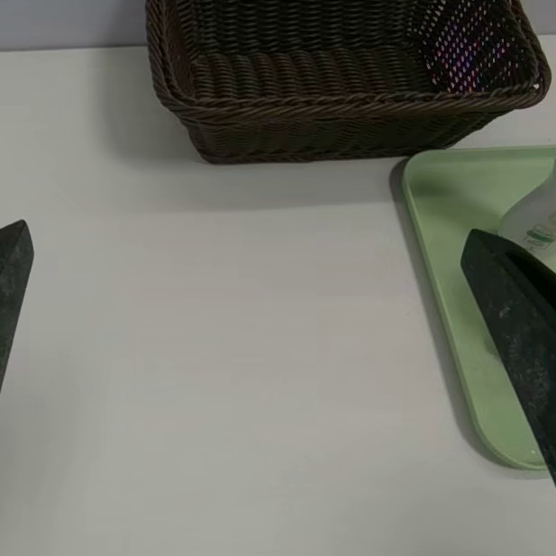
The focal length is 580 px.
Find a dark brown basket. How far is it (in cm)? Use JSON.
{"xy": [343, 48], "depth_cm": 57.2}
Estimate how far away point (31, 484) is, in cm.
37.3
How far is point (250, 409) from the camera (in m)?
0.398
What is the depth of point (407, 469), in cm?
37.7
